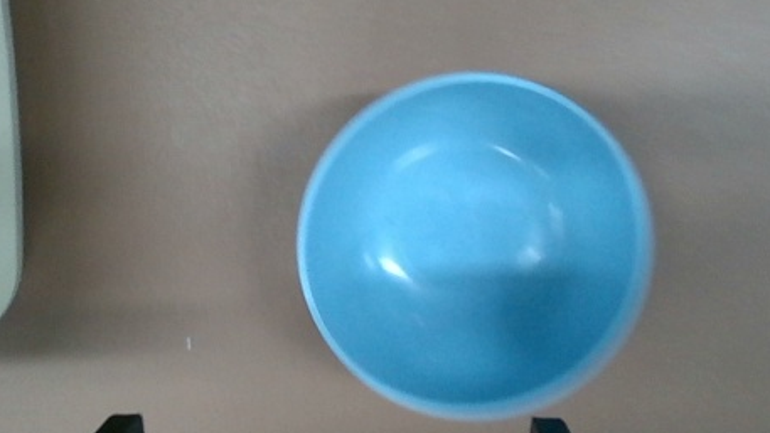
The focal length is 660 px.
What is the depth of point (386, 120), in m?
0.256
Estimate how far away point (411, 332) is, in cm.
28.4
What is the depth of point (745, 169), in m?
0.295
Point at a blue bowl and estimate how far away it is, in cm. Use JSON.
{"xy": [475, 231], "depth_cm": 28.6}
